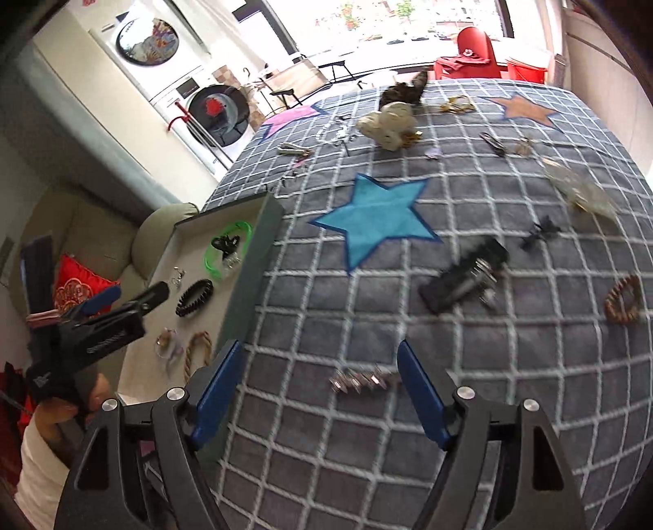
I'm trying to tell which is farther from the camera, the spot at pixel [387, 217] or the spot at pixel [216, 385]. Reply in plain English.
When the spot at pixel [387, 217] and the spot at pixel [216, 385] are compared by camera distance, the farther is the spot at pixel [387, 217].
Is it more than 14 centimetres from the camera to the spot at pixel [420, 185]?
Yes
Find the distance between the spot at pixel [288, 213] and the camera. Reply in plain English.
The camera is separated from the spot at pixel [288, 213] by 29.3 centimetres.
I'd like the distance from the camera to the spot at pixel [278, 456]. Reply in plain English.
In this image, the depth of the spot at pixel [278, 456] is roughly 15.9 centimetres.
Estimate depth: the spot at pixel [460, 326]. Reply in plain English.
The spot at pixel [460, 326] sits 15.4 centimetres from the camera.
